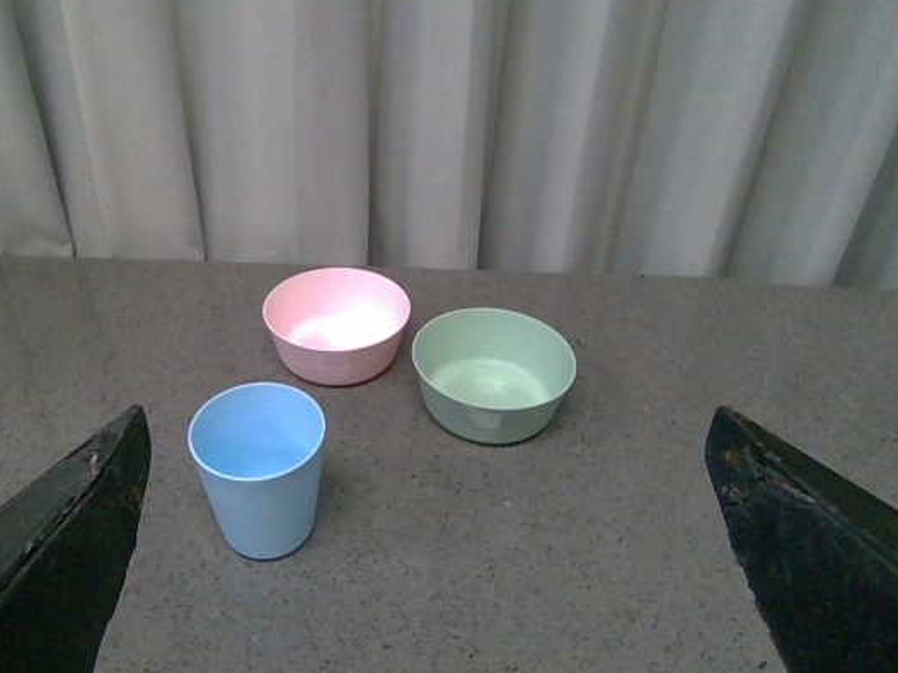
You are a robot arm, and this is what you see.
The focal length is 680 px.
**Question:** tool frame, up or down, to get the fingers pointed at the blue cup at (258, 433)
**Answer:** Down

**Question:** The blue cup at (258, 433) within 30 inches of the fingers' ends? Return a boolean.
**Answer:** True

